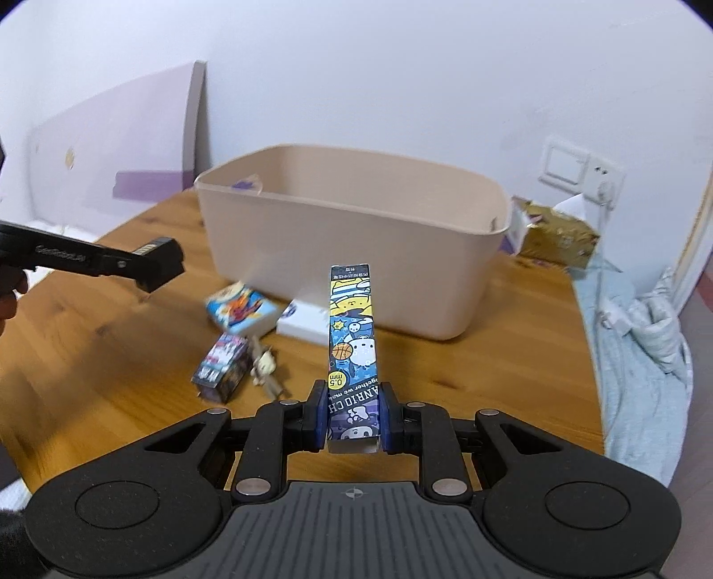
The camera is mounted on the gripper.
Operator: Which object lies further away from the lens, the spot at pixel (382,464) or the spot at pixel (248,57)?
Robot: spot at pixel (248,57)
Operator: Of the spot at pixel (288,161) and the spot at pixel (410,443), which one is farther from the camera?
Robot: spot at pixel (288,161)
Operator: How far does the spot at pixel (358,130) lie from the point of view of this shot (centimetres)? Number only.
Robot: 60.3
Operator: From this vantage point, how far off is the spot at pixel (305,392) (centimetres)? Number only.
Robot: 24.9
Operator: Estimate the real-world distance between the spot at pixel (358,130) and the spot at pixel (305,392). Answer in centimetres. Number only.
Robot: 56.0
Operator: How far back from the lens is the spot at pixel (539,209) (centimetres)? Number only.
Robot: 42.7
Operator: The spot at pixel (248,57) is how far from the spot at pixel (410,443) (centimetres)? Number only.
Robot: 81.3
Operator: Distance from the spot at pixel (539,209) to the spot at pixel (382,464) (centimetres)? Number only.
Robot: 42.7
